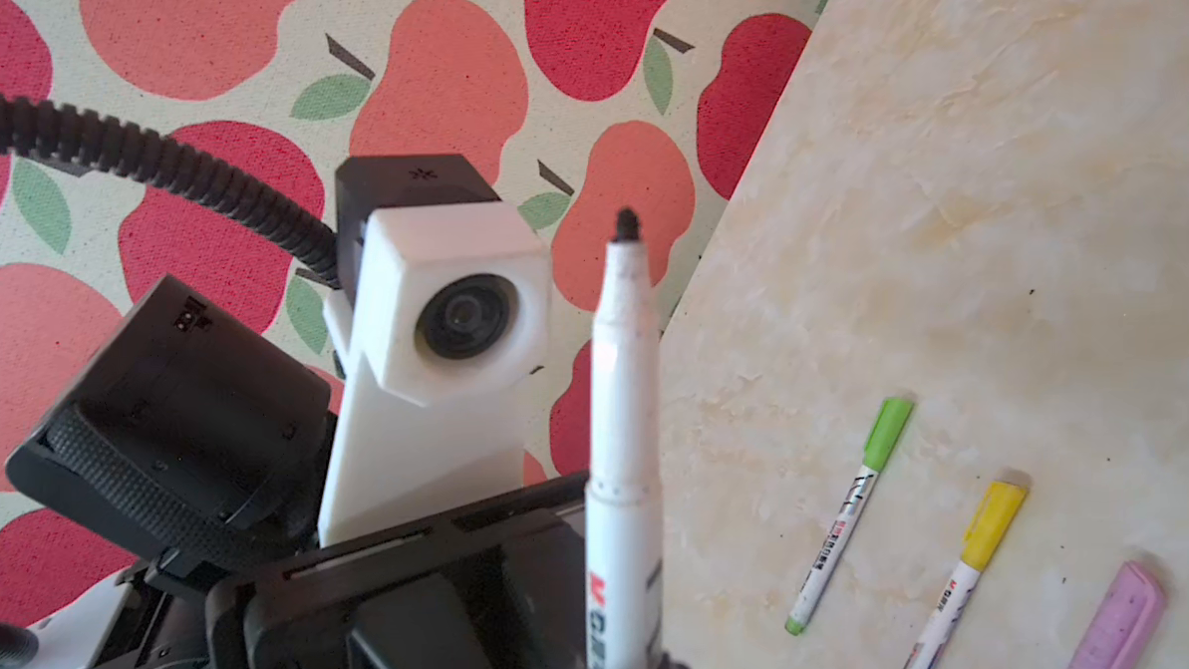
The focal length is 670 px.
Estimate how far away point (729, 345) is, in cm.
55.7
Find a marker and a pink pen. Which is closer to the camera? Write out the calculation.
Marker: pixel (895, 409), depth: about 38.0 cm
Pink pen: pixel (1134, 600), depth: about 25.1 cm
Compare the depths: 25.1 < 38.0
Closer: pink pen
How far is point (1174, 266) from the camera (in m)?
0.29
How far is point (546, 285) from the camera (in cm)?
13.1
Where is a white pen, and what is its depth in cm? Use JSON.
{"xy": [623, 488], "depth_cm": 8.2}
